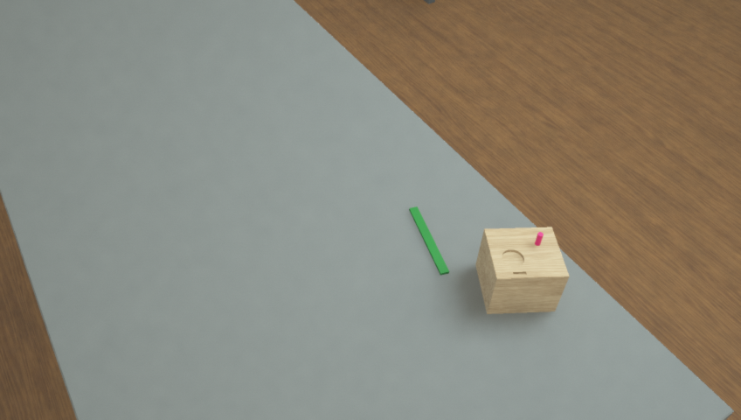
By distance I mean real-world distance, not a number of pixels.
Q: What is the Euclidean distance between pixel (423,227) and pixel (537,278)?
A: ~21.4cm
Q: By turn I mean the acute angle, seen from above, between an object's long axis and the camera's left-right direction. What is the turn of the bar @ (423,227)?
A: ~73 degrees
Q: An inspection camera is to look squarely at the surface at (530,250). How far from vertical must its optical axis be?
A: ~0 degrees
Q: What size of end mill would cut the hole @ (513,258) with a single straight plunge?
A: ~3.0cm
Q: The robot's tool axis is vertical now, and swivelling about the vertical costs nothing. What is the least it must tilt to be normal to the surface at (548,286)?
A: ~90 degrees
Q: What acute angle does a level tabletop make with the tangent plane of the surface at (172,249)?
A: ~0 degrees
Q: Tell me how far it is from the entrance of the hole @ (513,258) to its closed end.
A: ~0.4cm
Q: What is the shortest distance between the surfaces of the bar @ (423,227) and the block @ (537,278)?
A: ~4.2cm
